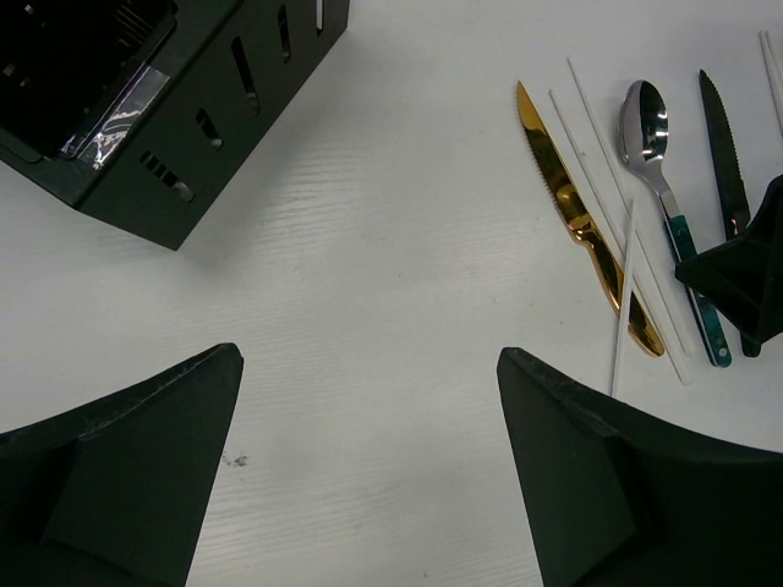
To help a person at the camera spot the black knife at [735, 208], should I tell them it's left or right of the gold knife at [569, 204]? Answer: Right.
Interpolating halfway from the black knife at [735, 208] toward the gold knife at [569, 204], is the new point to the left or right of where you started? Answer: Left.
